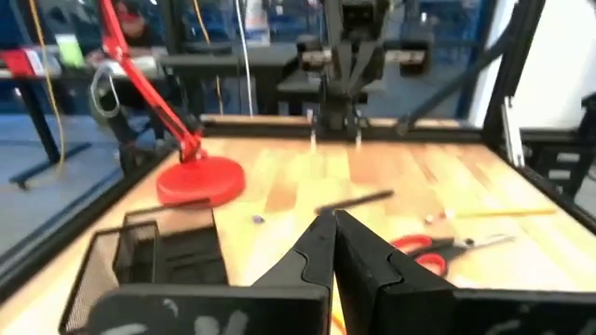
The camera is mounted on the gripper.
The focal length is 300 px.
**Between the spot at (543, 131) and the spot at (508, 86), which is at greater depth?**
The spot at (543, 131).

**i need the depth for the spot at (53, 249)
(Unit: cm)**
Roughly 38.1 cm.

**which one closer to camera, the spot at (242, 219) or the spot at (175, 60)?**
The spot at (242, 219).

**the spot at (245, 133) further than 100 cm from cam
Answer yes or no.**
No.

**Is the spot at (22, 214) more than 300 cm from where the picture was taken? Answer yes or no.**
No.

